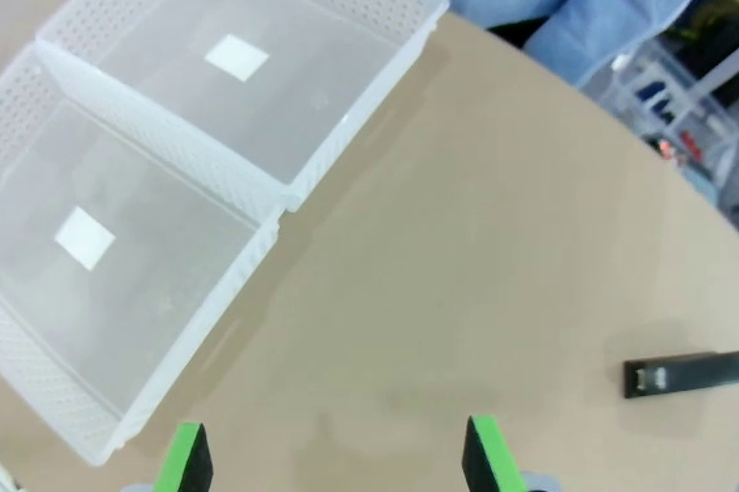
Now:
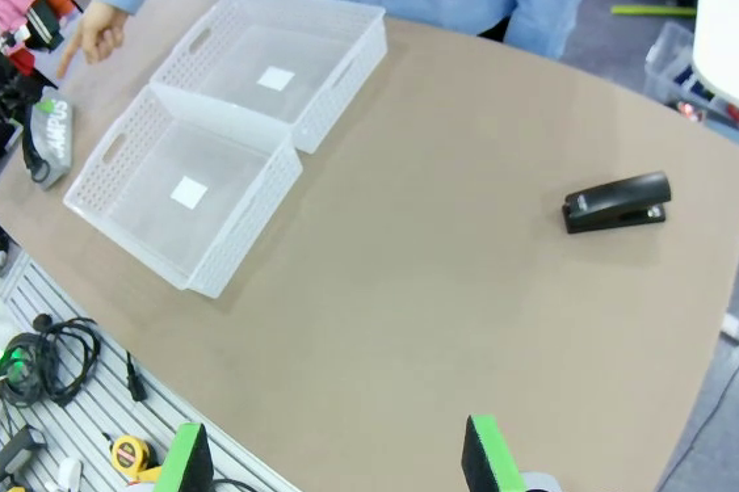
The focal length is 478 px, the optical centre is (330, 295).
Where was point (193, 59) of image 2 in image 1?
[109, 4]
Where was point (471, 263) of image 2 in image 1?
[513, 428]
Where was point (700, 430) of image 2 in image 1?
hidden
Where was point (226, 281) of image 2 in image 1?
[152, 409]
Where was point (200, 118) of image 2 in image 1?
[110, 112]
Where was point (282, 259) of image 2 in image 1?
[242, 389]
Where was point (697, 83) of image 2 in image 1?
[659, 101]
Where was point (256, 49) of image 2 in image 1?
out of view
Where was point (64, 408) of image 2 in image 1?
out of view
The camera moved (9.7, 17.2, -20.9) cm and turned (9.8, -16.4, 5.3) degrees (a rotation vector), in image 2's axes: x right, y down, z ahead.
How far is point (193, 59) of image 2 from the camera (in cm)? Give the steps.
Match in image 1: (109, 4)
Lens distortion: too large to triangulate
Depth by eye ≈ 65.8 cm
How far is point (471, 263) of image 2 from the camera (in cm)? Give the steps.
Match in image 1: (513, 428)
Lens distortion: too large to triangulate
Depth by eye ≈ 47.6 cm
